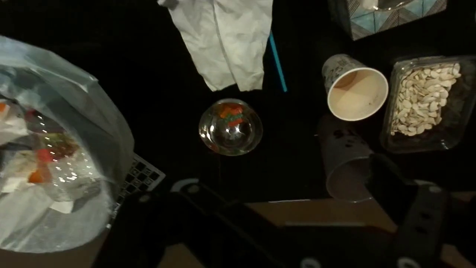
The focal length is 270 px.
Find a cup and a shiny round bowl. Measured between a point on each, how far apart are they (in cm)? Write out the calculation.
Cup: at (356, 84), depth ≈ 50.2 cm
Shiny round bowl: at (230, 125), depth ≈ 55.5 cm
Gap in the image plane ≈ 24.4 cm
Depth gap = 55.5 - 50.2 = 5.3 cm
Total distance = sqrt(gap in the image plane^2 + depth gap^2) = sqrt(24.4^2 + 5.3^2) = 25.0 cm
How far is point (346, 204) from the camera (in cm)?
66.6
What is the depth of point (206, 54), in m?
0.505
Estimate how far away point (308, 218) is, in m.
0.648
